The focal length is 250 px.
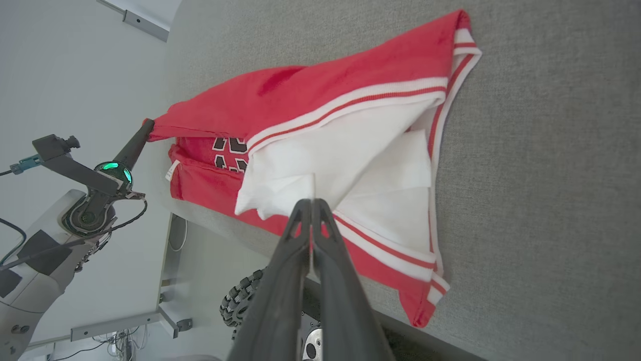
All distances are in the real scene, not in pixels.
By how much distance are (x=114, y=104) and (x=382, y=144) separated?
3.217 feet

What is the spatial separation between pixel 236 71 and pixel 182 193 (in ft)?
0.670

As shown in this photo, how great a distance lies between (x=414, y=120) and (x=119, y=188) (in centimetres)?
38.4

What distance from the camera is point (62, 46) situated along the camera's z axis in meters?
0.684

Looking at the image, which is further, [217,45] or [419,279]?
[217,45]

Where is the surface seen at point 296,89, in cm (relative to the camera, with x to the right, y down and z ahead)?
(-1.8, -7.4, 19.9)

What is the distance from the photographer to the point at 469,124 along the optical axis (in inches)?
5.75

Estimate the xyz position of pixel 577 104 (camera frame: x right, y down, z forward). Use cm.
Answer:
(12.9, -3.9, 11.7)

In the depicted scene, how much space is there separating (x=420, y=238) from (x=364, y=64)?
0.121 m

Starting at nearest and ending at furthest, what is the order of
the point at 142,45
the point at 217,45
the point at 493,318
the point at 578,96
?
the point at 578,96, the point at 493,318, the point at 217,45, the point at 142,45

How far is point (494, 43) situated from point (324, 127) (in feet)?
0.371

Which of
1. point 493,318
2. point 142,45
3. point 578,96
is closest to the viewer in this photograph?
point 578,96

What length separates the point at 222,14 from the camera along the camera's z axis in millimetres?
348

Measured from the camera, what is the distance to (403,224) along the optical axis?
16.3 cm

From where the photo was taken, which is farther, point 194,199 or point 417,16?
point 194,199

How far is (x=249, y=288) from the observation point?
537 millimetres

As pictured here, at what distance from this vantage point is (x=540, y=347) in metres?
0.132

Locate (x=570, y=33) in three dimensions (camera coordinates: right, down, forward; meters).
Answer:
(0.129, -0.076, 0.117)

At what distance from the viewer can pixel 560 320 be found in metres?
0.125

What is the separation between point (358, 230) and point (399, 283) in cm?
4.4

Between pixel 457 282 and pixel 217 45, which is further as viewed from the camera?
pixel 217 45

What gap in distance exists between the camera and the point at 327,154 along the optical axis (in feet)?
0.547

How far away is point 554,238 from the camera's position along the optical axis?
0.124m
